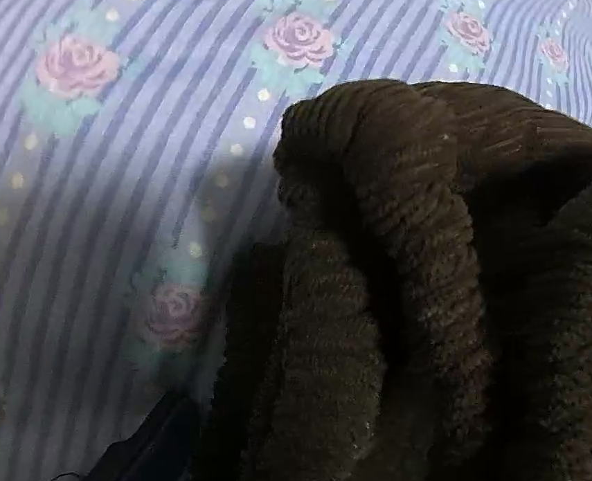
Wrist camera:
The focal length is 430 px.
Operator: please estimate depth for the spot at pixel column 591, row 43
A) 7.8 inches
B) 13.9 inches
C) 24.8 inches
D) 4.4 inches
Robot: A)
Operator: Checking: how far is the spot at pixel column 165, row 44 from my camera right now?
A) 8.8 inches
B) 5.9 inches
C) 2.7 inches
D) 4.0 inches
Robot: D)
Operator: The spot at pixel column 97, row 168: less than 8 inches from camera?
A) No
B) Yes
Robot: B)
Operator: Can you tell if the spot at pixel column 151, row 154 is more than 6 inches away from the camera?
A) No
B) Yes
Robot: A)
